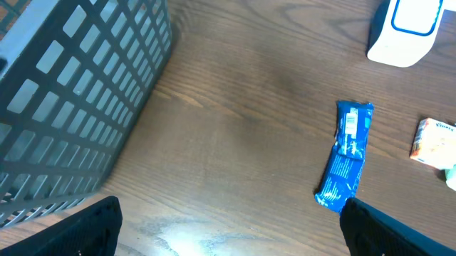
<question>How far forward of the tool tip is the blue wrapper at [347, 158], along the tool axis?
a. 0.44 metres
b. 1.42 metres
c. 0.24 metres
d. 0.79 metres</question>
<answer>c</answer>
<question>The blue wrapper at [347, 158] — left of the gripper or not?
a. Yes
b. No</question>
<answer>b</answer>
